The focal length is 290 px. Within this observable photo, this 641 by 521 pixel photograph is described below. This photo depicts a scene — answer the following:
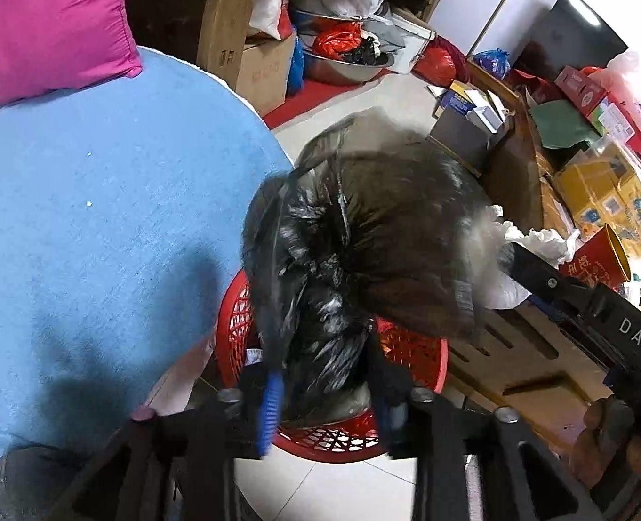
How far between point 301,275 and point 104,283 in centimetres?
18.2

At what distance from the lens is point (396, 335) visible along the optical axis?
31.3cm

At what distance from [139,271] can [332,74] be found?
1189 mm

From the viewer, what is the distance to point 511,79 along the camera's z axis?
2.261 ft

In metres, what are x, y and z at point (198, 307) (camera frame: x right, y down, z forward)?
(-0.103, 0.039, 0.227)

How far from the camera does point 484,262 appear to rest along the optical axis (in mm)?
85

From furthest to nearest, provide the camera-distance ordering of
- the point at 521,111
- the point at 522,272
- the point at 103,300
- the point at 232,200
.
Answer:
1. the point at 521,111
2. the point at 232,200
3. the point at 103,300
4. the point at 522,272

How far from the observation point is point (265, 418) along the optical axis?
0.070m

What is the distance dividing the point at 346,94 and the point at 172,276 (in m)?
1.198

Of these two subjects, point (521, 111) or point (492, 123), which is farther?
point (492, 123)

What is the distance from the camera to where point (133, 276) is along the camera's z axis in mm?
190

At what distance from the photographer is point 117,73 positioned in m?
0.248

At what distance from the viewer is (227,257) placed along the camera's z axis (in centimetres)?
25.7

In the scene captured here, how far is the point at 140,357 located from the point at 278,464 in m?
0.442

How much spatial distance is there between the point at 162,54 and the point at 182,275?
37.7cm

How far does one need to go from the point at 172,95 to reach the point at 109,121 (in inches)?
3.25

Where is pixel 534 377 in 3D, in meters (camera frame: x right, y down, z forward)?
(0.381, 0.205, 0.377)

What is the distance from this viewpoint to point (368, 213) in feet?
0.292

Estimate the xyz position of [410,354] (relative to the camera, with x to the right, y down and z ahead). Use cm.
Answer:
(10.2, 10.6, 30.6)

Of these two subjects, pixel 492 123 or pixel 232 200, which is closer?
pixel 232 200

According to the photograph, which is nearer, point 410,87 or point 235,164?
point 235,164

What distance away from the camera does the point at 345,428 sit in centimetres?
26.1

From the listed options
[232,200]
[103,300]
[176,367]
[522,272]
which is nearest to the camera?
[522,272]
